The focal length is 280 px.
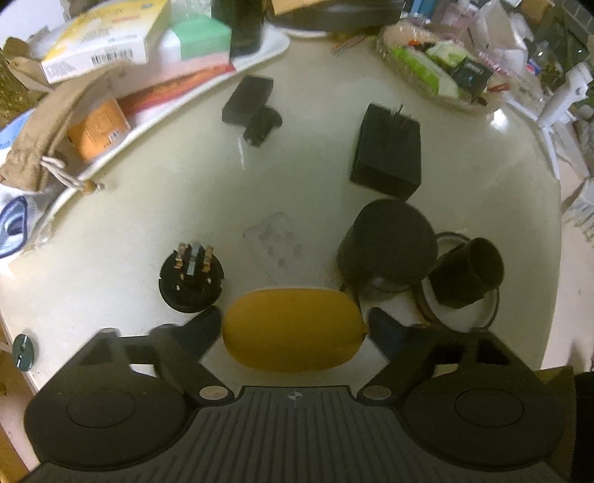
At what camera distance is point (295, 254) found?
190 millimetres

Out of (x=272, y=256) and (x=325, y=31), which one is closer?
(x=272, y=256)

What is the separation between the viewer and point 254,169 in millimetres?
215

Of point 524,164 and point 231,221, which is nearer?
point 231,221

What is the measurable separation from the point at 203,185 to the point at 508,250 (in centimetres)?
29.6

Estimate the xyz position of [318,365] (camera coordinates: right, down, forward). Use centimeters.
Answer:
(1.1, 5.3, 11.7)

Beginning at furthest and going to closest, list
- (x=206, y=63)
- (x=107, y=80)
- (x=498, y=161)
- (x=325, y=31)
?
1. (x=325, y=31)
2. (x=498, y=161)
3. (x=206, y=63)
4. (x=107, y=80)

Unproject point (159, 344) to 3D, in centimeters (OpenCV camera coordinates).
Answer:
(-4.5, 3.2, 8.0)

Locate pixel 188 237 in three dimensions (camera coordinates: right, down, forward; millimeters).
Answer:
(-75, -7, 186)

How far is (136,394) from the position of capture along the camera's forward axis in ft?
0.176

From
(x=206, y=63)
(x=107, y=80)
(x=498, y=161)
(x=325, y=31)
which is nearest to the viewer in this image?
(x=107, y=80)

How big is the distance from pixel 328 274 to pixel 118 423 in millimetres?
159

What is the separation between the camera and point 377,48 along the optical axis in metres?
0.322

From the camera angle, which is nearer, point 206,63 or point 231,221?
point 231,221

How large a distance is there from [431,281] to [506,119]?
0.378 metres

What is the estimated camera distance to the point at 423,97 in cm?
29.5

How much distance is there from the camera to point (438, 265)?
0.187 meters

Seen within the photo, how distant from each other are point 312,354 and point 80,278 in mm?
177

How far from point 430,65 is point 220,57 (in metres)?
0.267

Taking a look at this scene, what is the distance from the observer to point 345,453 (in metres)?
0.043

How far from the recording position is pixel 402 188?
8.18 inches

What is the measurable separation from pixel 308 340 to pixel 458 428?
7.7 cm

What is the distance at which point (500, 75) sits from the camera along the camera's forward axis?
37.5cm
